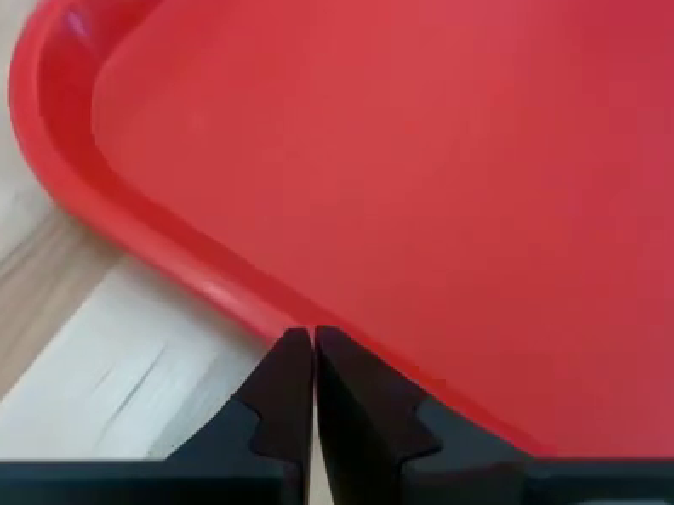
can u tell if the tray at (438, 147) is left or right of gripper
right
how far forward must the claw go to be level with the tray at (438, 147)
approx. 10.1 cm
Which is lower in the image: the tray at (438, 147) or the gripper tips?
the gripper tips
